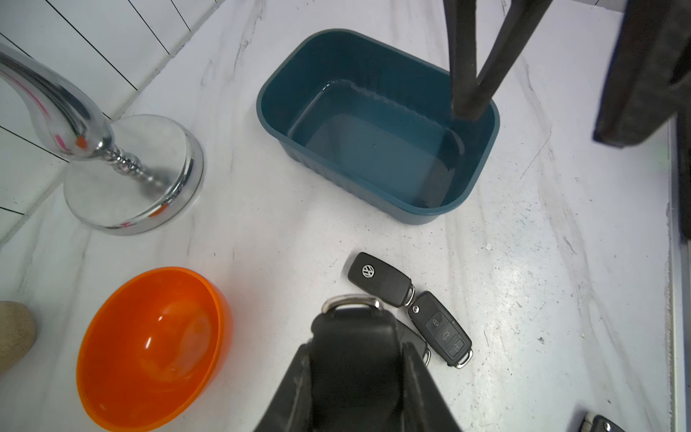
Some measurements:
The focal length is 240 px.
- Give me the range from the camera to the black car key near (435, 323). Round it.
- The black car key near (435, 323) sits about 23 centimetres away.
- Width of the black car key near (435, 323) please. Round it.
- Probably around 3 centimetres.
